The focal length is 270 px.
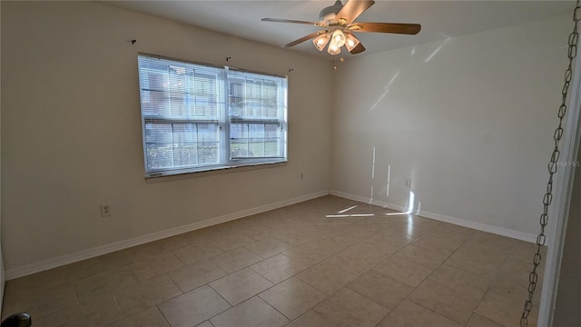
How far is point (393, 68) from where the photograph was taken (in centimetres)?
398

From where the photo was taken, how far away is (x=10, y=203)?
2229mm

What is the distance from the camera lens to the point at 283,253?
2.73 m

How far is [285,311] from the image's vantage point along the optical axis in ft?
6.20

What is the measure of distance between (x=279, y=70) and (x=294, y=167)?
1517 mm

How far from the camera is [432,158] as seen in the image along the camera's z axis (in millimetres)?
3748

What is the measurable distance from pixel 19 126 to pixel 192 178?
1536 mm

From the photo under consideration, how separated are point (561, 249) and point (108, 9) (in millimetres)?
3468

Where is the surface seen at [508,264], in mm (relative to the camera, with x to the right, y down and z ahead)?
(2049, 950, 2547)

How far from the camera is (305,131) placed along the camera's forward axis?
451 centimetres

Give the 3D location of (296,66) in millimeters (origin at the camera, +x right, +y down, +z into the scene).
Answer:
(92, -1501, 4215)

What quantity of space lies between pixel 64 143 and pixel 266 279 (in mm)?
2149

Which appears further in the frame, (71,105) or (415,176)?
(415,176)

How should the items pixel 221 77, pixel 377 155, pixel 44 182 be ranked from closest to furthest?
pixel 44 182 → pixel 221 77 → pixel 377 155

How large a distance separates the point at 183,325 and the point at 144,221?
155 centimetres

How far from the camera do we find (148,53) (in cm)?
281

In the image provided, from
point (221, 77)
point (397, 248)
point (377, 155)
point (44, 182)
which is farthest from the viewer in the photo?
point (377, 155)

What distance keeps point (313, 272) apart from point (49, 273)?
7.46ft

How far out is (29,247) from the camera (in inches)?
91.7

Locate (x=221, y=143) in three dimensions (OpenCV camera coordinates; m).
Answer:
(-0.89, -0.25, 3.54)

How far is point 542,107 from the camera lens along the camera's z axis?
2.89m

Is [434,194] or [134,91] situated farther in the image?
[434,194]

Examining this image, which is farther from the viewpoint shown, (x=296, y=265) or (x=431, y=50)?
(x=431, y=50)
